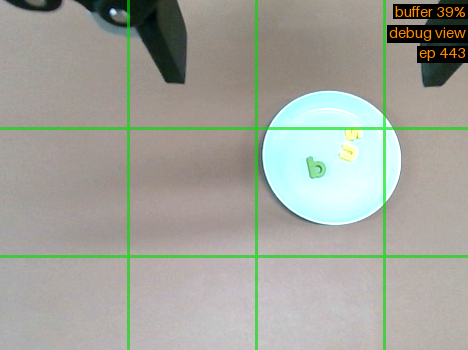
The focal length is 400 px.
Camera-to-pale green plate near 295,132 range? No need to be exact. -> 59 centimetres
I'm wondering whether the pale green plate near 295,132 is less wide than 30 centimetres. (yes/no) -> yes
